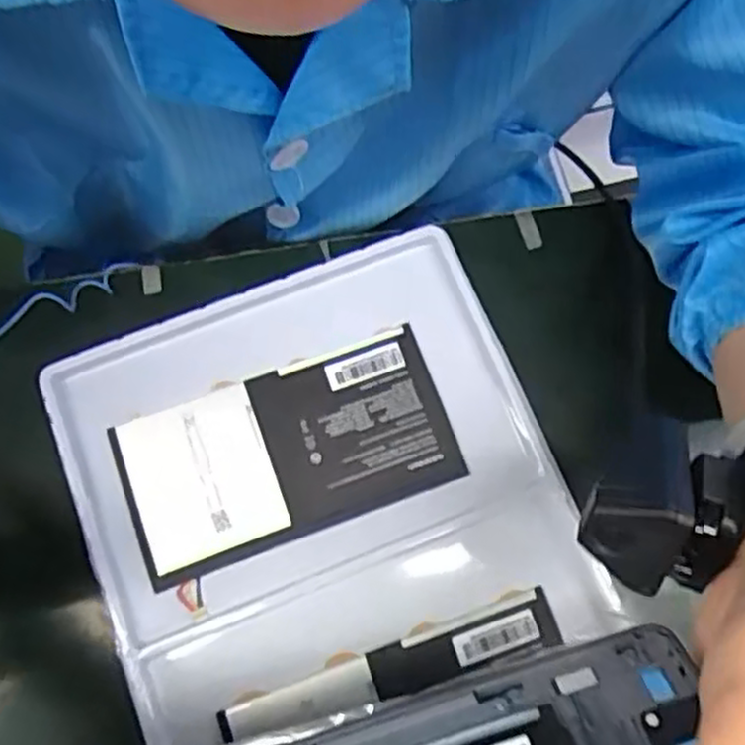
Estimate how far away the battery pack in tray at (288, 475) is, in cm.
40.2
